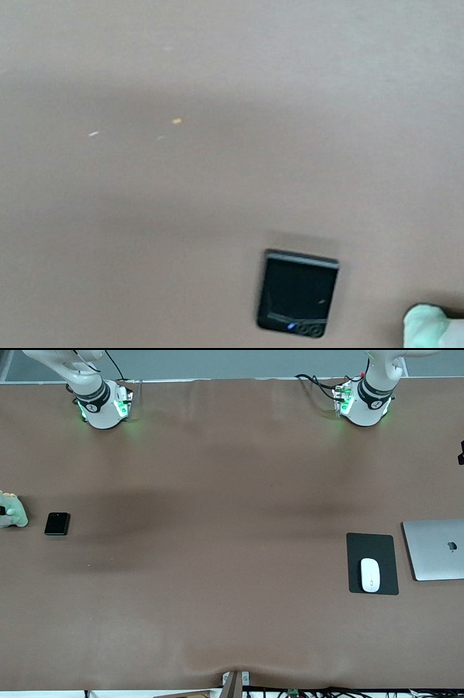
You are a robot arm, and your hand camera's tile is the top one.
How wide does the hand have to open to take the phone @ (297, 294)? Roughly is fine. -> ~7 centimetres
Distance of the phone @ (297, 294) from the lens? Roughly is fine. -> ~50 centimetres
